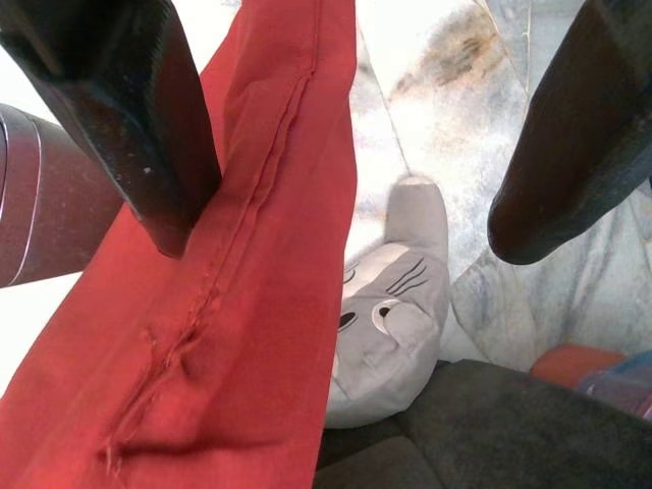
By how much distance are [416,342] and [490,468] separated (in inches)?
4.87

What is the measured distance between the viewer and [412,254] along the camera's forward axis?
1.717 feet

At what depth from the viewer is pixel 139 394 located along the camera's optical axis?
2.50 inches

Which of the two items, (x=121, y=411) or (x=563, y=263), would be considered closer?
(x=121, y=411)

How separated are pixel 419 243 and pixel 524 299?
0.810ft

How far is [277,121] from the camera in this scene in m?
0.090

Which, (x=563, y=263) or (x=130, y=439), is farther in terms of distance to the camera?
(x=563, y=263)

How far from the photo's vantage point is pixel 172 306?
71mm

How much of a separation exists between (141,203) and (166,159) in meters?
0.010

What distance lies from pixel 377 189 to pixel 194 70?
555 mm

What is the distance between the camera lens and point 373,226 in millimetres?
614

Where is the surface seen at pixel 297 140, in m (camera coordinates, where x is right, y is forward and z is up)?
(-0.007, 0.091, 0.023)

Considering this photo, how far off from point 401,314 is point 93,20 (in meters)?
0.398

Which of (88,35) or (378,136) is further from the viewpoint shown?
(378,136)

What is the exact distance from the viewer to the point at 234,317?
73 millimetres

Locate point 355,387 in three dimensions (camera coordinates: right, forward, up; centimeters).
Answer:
(2.4, 38.2, -13.3)

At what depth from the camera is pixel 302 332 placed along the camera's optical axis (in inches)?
3.28

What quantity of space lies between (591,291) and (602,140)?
0.744 meters

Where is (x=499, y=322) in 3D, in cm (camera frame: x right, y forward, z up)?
(27.6, 66.8, -12.7)

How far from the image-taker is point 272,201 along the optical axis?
8.0 centimetres

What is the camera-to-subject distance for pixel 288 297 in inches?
3.23
